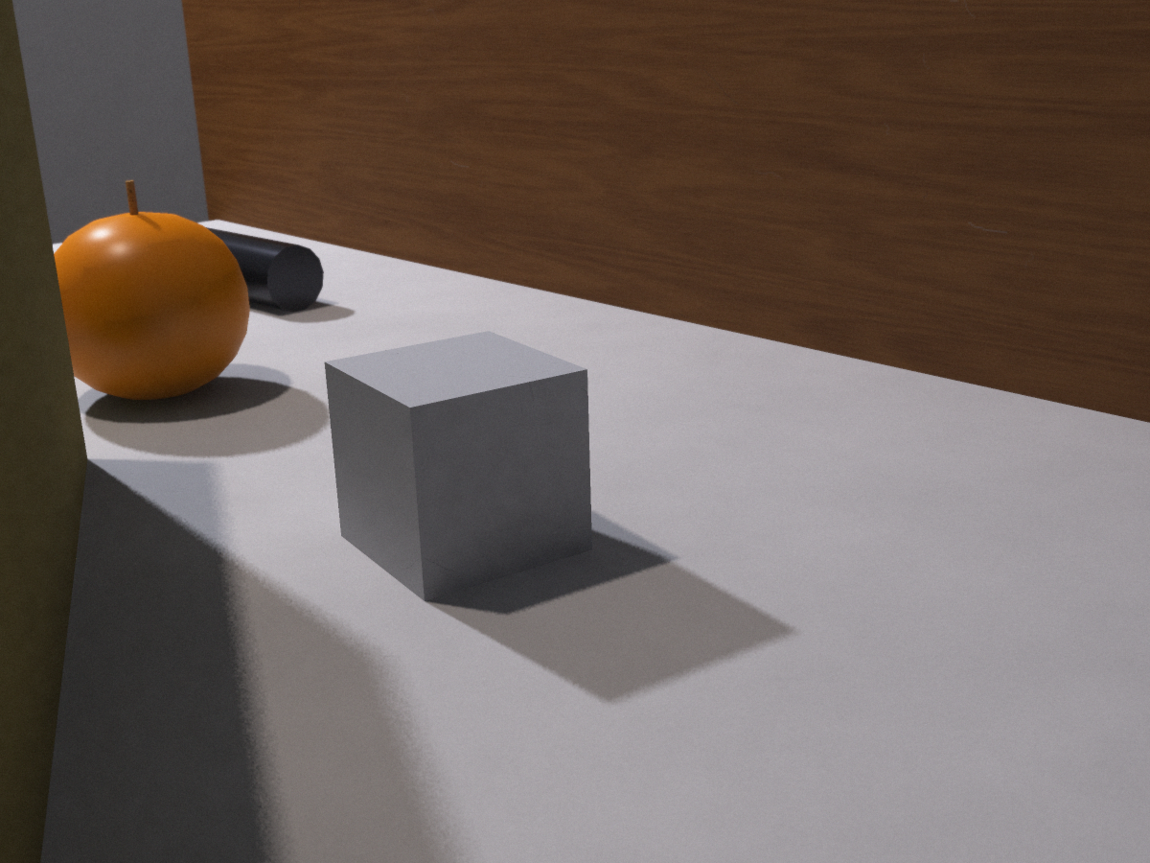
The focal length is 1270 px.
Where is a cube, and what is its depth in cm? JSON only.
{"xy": [461, 459], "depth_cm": 25.7}
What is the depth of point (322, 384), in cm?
41.2
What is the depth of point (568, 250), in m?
0.515
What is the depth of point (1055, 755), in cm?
20.3
